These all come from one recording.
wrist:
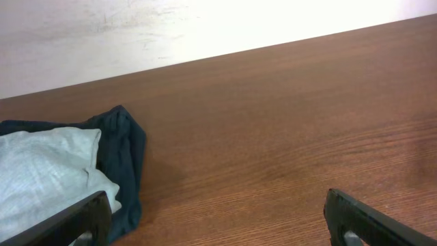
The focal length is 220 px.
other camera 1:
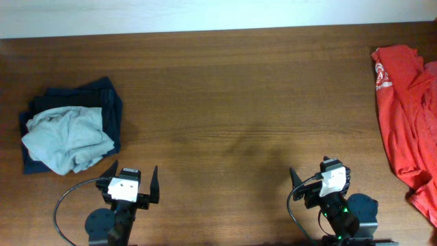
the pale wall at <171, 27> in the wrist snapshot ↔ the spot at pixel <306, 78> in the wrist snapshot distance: 34.1 cm.
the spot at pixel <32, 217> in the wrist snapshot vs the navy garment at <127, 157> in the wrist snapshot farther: The navy garment at <127, 157> in the wrist snapshot.
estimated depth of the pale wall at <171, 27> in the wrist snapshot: 54.4 cm.
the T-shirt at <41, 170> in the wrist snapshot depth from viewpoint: 21.5 cm.
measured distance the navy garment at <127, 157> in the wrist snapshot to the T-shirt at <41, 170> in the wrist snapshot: 9.6 cm.
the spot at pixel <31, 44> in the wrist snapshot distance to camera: 51.1 cm.
